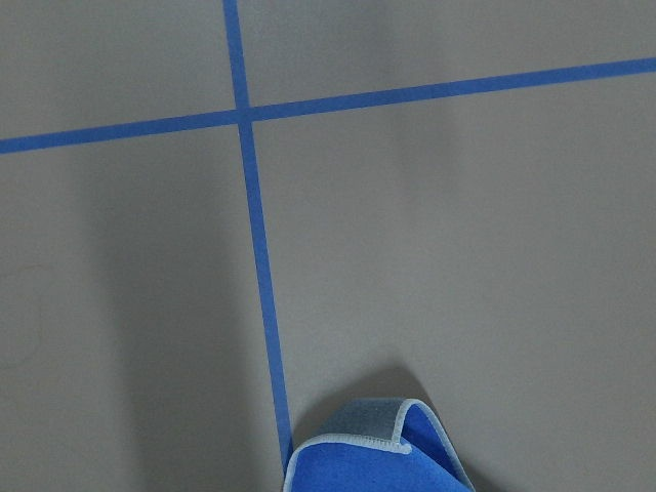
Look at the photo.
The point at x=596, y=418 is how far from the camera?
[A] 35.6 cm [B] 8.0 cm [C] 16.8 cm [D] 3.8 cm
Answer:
[A] 35.6 cm
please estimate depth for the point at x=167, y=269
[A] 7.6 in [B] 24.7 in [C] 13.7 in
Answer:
[C] 13.7 in
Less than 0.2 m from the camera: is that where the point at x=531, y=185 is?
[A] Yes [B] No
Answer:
[B] No
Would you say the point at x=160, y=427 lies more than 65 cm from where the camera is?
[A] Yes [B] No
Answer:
[B] No
